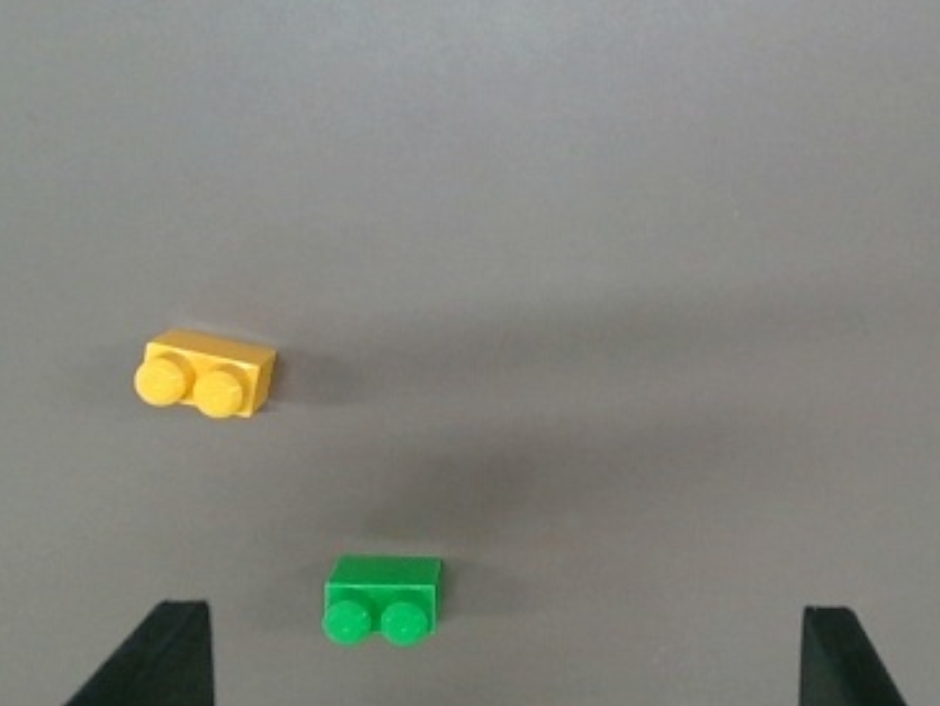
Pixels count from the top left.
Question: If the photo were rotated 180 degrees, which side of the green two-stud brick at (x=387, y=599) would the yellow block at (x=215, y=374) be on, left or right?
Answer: Right.

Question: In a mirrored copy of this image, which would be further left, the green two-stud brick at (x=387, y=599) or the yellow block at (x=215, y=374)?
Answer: The green two-stud brick.

